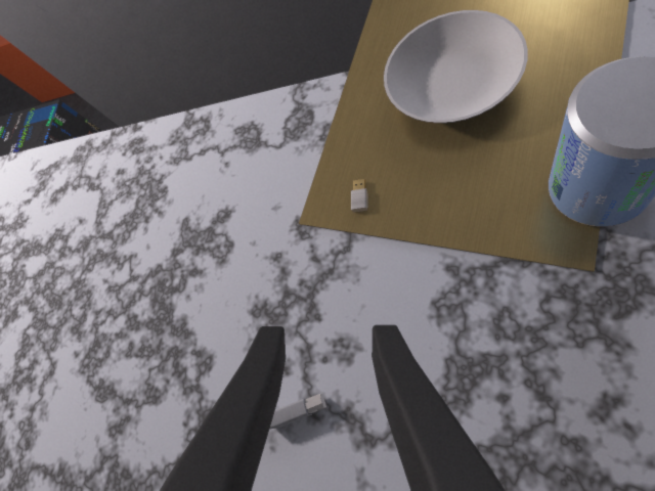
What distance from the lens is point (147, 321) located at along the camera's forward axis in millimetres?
462

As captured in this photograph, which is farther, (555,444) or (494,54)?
(494,54)

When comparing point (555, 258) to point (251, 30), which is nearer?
point (555, 258)

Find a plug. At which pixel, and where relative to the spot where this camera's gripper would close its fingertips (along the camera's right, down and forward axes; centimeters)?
(297, 410), offset (-2.6, 10.7, 21.0)

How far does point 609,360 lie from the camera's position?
1.000 ft

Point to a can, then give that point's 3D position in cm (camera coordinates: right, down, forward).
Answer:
(607,145), at (16.7, -5.9, 24.9)

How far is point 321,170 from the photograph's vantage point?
17.71 inches

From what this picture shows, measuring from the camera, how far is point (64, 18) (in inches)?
32.89

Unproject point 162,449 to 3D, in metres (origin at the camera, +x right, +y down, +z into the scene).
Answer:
(-0.159, 0.196, 0.402)

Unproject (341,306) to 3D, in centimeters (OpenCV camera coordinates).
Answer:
(1.3, 5.7, 39.1)

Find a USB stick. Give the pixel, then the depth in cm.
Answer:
[359,196], 41.3 cm

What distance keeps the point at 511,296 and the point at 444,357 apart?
0.074 metres

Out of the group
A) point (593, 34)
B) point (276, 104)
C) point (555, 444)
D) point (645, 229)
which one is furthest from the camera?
point (276, 104)

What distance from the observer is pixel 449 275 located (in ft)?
1.201

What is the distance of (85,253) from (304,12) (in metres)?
0.596

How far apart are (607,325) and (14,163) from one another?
811 millimetres

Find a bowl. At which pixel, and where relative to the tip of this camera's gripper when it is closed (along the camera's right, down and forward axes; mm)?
(455, 65), offset (133, -220, 286)

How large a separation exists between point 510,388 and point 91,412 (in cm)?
41.6

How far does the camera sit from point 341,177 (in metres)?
0.438

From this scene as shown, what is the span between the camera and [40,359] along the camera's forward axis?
1.631 feet

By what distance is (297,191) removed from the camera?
454 mm
